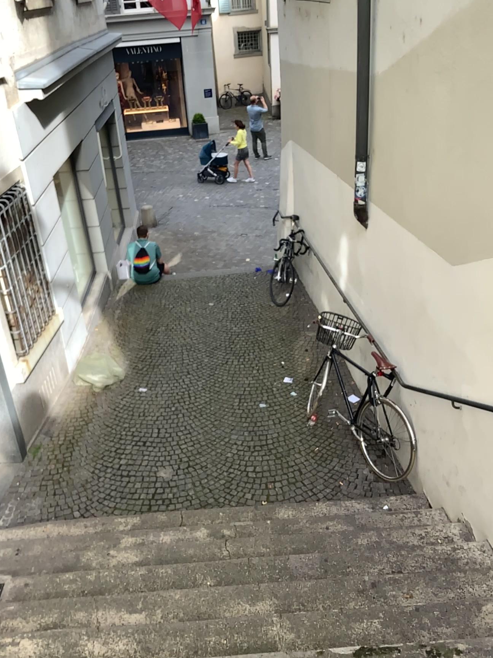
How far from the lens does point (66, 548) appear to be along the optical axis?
413cm

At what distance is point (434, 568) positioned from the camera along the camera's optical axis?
3.36m

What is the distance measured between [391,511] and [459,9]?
3.16 meters

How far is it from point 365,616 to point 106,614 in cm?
132

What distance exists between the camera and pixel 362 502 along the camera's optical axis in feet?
14.9

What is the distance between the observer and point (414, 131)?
13.2ft

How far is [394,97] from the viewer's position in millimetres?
4348

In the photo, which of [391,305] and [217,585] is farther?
[391,305]

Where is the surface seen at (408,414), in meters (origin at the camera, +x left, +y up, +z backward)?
(-1.26, -0.66, -4.78)

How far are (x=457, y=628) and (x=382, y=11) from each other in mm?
3989

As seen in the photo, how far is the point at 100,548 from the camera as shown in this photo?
408cm

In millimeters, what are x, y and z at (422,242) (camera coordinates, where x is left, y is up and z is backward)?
(-1190, 580, -4131)

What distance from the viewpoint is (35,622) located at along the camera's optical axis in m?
3.11

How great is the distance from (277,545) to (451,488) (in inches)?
47.1

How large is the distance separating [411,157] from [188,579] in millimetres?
3023

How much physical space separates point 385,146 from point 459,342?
5.71ft

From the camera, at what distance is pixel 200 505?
4.92 meters

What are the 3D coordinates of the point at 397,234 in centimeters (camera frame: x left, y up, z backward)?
(-114, 71, -461)

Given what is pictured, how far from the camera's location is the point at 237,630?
286cm
